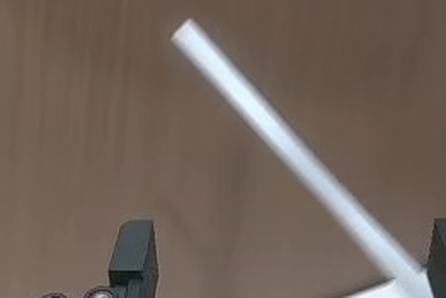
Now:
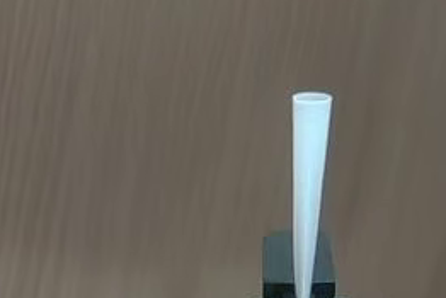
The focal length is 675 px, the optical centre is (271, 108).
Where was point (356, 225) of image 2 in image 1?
[417, 81]
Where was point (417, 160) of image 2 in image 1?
out of view
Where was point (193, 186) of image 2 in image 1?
[248, 24]
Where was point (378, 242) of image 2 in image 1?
[442, 101]
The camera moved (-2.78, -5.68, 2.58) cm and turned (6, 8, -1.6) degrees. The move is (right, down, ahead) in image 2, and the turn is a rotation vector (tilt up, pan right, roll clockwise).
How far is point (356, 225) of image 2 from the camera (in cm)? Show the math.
In image 1: (417, 81)
Lens distortion: small
Corrected for the turn = (417, 81) rotated by (-6, -8, 1.6) degrees = (320, 154)
Parallax in y = 154 - 225 = -71 px
Pixels from centre = 154 - 108 = 46 px
Depth = (focal length * move down - pixels from centre * move ahead) / parallax = (675 * (-5.68) - 46 * 2.58) / (-71) = (-3834 - 118.68) / (-71) = -3952.68 / (-71) = 55.7 cm
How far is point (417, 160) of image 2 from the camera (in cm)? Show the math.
In image 1: out of view, so can't triangulate
Estimated depth ≈ 62.4 cm
